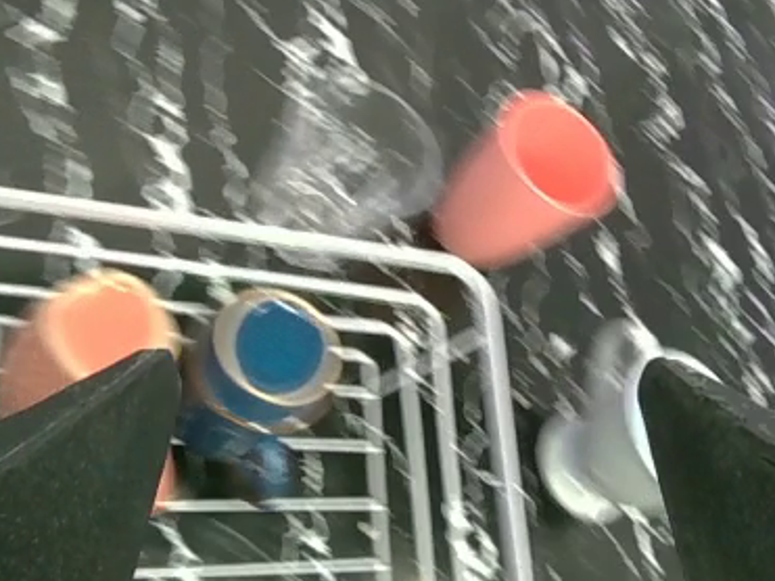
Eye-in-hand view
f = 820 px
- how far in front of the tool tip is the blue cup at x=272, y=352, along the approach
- approx. 4.3 in
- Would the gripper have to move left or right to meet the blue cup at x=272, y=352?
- left
